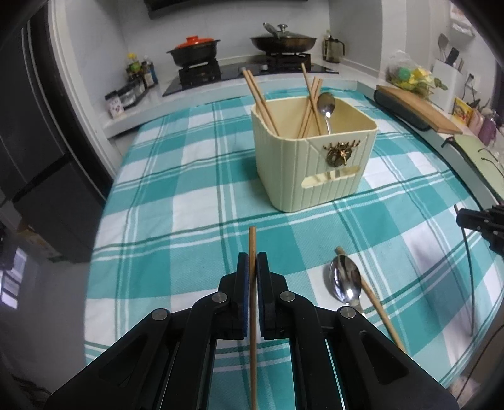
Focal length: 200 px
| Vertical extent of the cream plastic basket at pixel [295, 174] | 12.1 centimetres |
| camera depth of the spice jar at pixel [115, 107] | 53.0 centimetres |
